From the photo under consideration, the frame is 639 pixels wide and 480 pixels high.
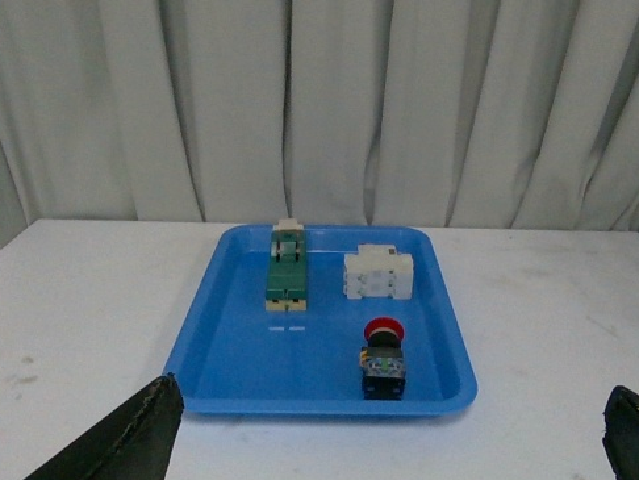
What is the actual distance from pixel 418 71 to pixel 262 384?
1.319ft

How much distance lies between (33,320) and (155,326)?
137mm

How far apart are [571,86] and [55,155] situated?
0.671m

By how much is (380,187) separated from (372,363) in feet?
1.072

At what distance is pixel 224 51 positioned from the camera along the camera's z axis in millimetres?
631

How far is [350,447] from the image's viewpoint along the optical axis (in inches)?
16.22

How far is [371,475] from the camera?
0.387 meters

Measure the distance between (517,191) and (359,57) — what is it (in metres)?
0.285

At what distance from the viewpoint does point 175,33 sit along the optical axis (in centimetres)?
63.8

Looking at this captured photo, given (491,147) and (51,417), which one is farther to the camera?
(491,147)

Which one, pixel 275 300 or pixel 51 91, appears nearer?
pixel 275 300

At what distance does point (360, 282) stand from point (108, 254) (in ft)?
1.126

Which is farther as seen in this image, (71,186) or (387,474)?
(71,186)

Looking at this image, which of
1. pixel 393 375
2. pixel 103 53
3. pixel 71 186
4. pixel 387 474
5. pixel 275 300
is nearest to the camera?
pixel 387 474

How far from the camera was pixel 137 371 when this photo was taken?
0.495 meters

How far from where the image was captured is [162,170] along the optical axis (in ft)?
2.358

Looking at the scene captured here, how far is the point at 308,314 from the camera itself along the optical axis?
0.572 m

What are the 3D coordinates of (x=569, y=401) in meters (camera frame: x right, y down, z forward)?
(0.225, 0.145, 0.454)

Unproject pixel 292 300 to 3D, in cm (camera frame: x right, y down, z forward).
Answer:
(-2.9, 6.6, 56.7)

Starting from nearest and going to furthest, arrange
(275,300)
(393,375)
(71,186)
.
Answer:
(393,375), (275,300), (71,186)

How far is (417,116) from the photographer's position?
0.658m

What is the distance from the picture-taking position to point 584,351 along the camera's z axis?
515 millimetres

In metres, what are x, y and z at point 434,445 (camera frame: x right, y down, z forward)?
(0.093, 0.166, 0.412)
